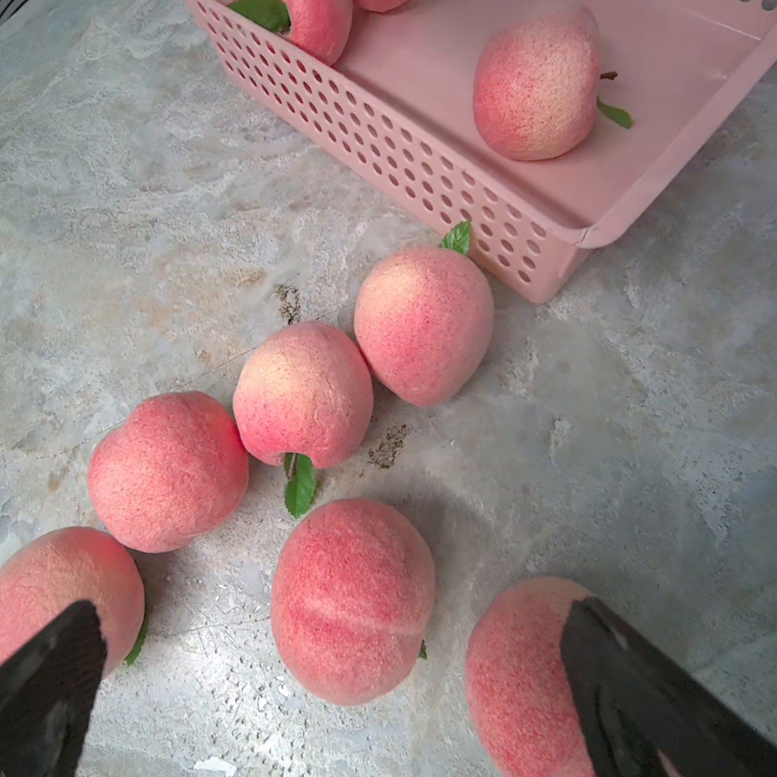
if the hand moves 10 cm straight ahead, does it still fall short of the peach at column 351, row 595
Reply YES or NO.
NO

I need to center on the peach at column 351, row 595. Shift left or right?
right

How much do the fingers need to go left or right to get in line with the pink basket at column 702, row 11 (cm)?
25.7 cm to the right

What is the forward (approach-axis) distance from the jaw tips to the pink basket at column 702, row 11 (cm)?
about 32.6 cm

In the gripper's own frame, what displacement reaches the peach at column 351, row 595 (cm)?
1.1 cm to the right, 7.8 cm down and 6.8 cm forward

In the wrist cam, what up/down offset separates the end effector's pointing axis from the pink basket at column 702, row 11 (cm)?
14.1 cm up

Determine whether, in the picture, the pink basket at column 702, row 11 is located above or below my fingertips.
above

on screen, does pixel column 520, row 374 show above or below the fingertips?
above

